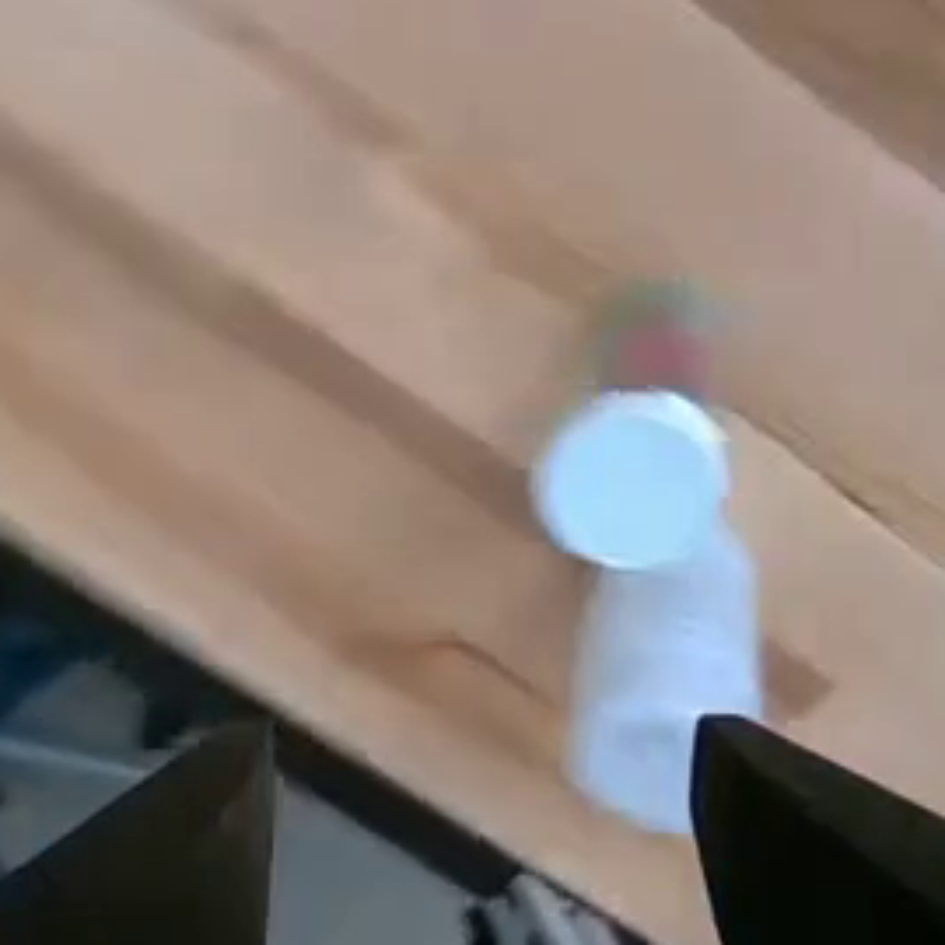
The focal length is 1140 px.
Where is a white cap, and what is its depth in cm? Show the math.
Location: (628, 481)
Endpoints: (533, 479), (726, 479)
Apparent size = 726 − 533 = 193 px
Actual size ≈ 2.9 cm
Depth = focal length × actual size / apparent size = 1140 × 2.9 / 193 = 17.1 cm
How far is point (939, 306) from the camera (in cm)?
20.6
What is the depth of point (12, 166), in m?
0.234
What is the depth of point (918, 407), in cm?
21.7
